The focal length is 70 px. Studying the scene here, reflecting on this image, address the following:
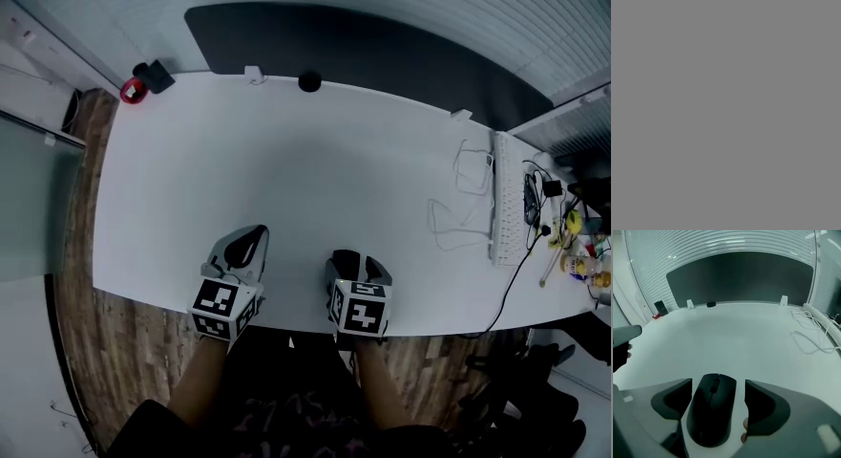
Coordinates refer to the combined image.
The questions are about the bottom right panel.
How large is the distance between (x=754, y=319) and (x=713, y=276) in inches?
11.11

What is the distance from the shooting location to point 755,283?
288 millimetres

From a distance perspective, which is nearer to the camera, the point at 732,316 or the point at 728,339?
the point at 728,339

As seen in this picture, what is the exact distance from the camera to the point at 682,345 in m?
0.203

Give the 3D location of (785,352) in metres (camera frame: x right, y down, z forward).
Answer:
(0.137, 0.019, 0.154)

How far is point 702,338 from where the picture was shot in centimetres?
21.6

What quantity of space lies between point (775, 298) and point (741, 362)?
0.389m

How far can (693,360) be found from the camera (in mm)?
166

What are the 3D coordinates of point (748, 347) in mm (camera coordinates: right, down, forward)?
(52, 9, 175)

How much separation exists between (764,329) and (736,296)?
24.7 centimetres

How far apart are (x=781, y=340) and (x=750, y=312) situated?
0.172 metres

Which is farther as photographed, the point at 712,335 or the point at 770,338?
the point at 712,335

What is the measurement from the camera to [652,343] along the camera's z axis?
0.231 meters

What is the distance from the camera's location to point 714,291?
0.335 meters

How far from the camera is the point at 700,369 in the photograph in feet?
0.491

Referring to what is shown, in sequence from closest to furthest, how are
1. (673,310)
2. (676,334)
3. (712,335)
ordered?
(712,335), (676,334), (673,310)

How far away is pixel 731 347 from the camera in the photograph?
0.182 metres
